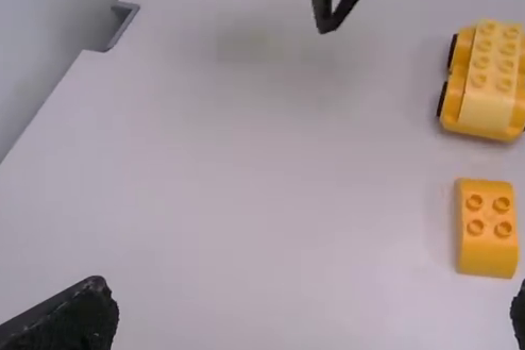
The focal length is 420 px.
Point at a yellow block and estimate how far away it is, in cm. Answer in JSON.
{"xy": [488, 231], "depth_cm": 24.6}
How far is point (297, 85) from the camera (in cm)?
34.3
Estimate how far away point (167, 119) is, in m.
0.34
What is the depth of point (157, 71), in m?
0.37
